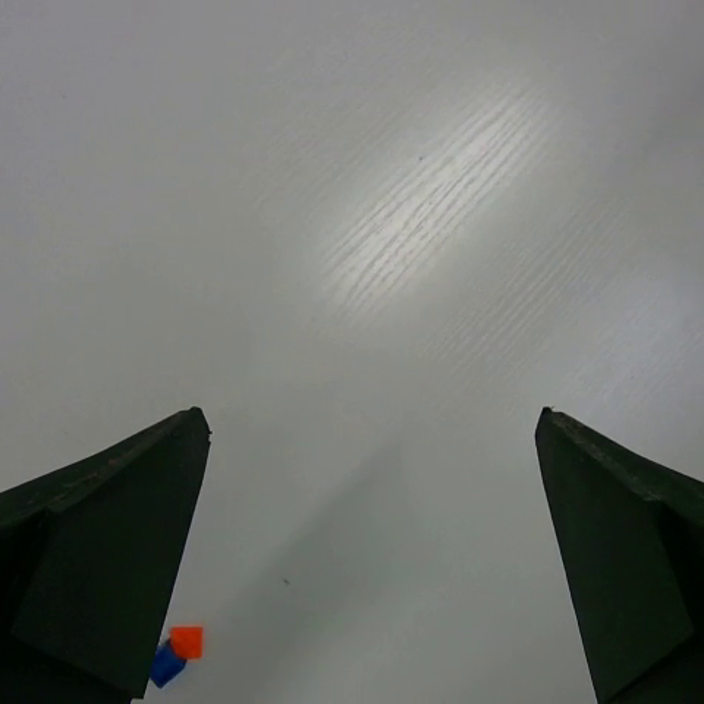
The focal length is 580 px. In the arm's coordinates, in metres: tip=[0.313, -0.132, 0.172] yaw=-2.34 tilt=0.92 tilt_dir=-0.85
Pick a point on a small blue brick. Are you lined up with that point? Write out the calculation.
Small blue brick: at (166, 666)
Going straight down, the gripper lands at: (352, 401)
Offset right in the picture ≈ -0.096 m
Offset up in the picture ≈ -0.135 m
Picture right, in the arm's axes = (cos(yaw), sin(yaw)) = (cos(-2.34), sin(-2.34)) = (-0.696, -0.718)
Picture up, in the arm's axes = (-sin(yaw), cos(yaw)) = (0.718, -0.696)
Move = offset right × picture right + offset up × picture up = -0.096 × (-0.696, -0.718) + (-0.135) × (0.718, -0.696) = (-0.030, 0.163) m
Target = tip + move = (0.313, -0.132) + (-0.030, 0.163) = (0.283, 0.031) m
Length of the move = √((-0.030)² + 0.163²) = 0.166 m
Lined up (within 0.02 m)? 0.166 ≥ 0.02, so no
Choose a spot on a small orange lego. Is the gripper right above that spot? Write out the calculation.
Small orange lego: at (187, 638)
Going straight down, the gripper lands at: (352, 401)
Offset right in the picture ≈ -0.088 m
Offset up in the picture ≈ -0.124 m
Picture right, in the arm's axes = (cos(yaw), sin(yaw)) = (cos(-2.34), sin(-2.34)) = (-0.696, -0.718)
Picture up, in the arm's axes = (-sin(yaw), cos(yaw)) = (0.718, -0.696)
Move = offset right × picture right + offset up × picture up = -0.088 × (-0.696, -0.718) + (-0.124) × (0.718, -0.696) = (-0.028, 0.149) m
Target = tip + move = (0.313, -0.132) + (-0.028, 0.149) = (0.285, 0.017) m
Length of the move = √((-0.028)² + 0.149²) = 0.152 m
Lined up (within 0.02 m)? 0.152 ≥ 0.02, so no
